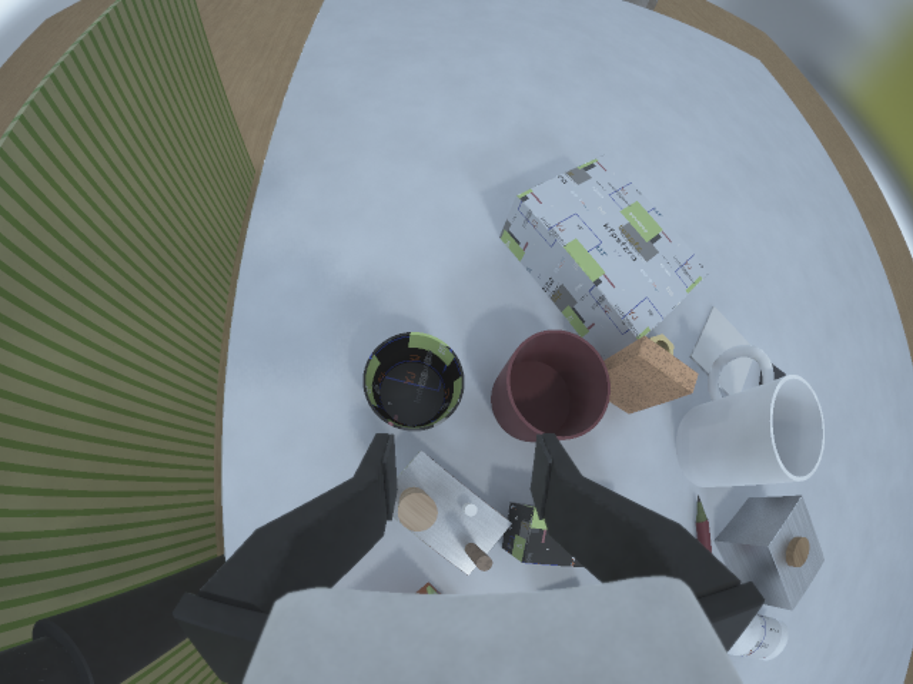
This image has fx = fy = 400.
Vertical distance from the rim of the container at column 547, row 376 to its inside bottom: 2.2 inches
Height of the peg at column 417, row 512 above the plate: 2.6 inches
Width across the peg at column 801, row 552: 1.0 inches
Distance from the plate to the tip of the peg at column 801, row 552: 0.3 inches
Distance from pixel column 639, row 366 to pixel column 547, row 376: 3.2 inches
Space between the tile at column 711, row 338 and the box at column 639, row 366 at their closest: 3.1 inches
